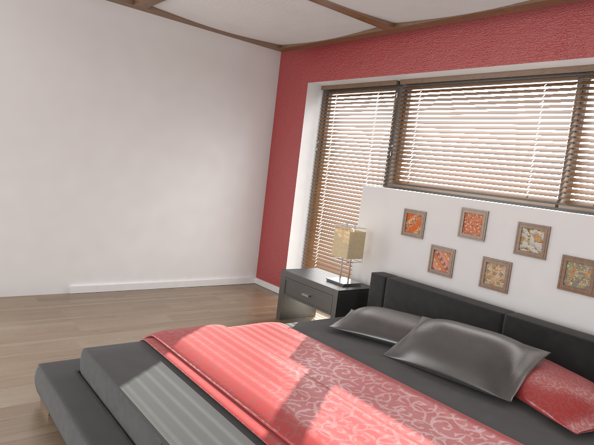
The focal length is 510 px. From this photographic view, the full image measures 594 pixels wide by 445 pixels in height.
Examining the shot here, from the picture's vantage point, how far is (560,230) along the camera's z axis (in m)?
2.98

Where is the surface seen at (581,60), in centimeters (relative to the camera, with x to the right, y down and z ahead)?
(169, -96, 305)

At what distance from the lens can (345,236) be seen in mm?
3922

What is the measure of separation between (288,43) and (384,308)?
2.64m

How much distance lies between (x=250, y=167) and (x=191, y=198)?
734mm

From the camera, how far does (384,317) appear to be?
3.11m

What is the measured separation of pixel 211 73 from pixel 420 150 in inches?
82.9

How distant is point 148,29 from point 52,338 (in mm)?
2668

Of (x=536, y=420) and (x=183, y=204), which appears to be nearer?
(x=536, y=420)

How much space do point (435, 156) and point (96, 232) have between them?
2.91 metres

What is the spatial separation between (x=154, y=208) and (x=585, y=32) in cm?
358

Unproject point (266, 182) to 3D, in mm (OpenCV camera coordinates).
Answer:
(-322, -420, 5439)

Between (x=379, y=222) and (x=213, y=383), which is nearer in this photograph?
(x=213, y=383)

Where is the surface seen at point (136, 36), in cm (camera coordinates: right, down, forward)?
(-137, -159, 437)

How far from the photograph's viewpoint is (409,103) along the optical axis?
169 inches

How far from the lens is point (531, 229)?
3.11 meters

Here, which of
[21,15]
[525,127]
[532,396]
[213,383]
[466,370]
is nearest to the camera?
[213,383]

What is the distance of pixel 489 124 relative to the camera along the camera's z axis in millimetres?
3630

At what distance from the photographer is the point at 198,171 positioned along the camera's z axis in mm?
4925

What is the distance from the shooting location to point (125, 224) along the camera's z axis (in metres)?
4.56

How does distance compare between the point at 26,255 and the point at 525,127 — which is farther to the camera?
the point at 26,255

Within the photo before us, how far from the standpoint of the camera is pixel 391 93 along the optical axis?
436cm

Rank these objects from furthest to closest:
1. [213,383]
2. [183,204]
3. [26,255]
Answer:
[183,204] → [26,255] → [213,383]
